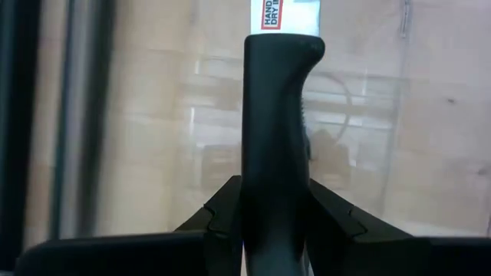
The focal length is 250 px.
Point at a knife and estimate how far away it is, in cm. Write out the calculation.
Pixel: (284, 45)
Endpoints: (242, 136), (305, 138)
Apparent size = sqrt((305 - 242)**2 + (138 - 136)**2) = 63 px
Real size ~ 2.1 cm
Depth = focal length * real size / apparent size = 250 * 2.1 / 63 = 8.3 cm
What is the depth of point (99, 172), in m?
0.174
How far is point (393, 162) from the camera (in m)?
0.155
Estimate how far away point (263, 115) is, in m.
0.079
